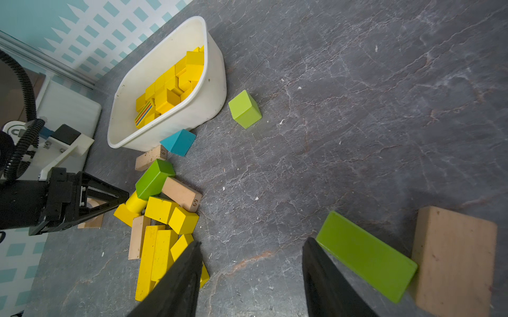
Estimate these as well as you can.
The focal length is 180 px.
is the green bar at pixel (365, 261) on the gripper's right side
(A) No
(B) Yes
B
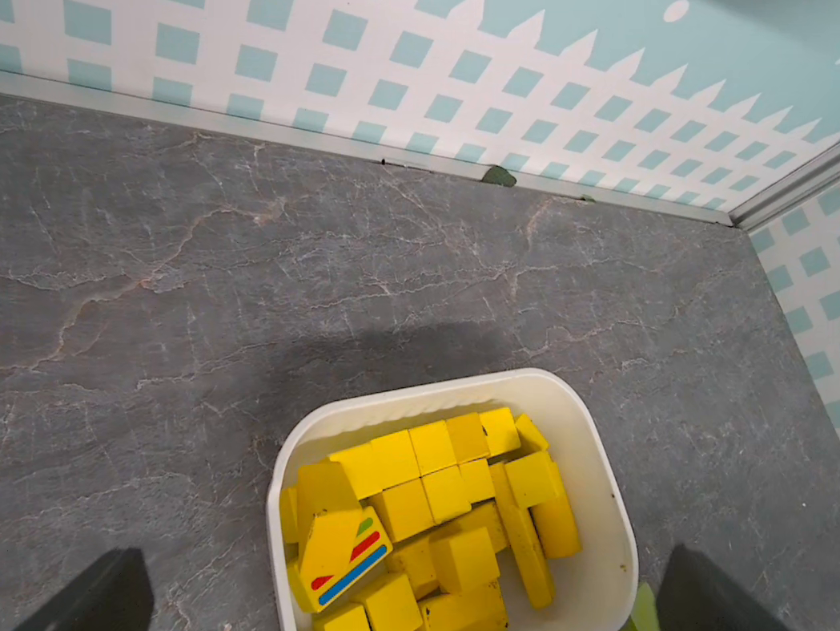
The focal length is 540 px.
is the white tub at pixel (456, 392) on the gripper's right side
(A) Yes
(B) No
A
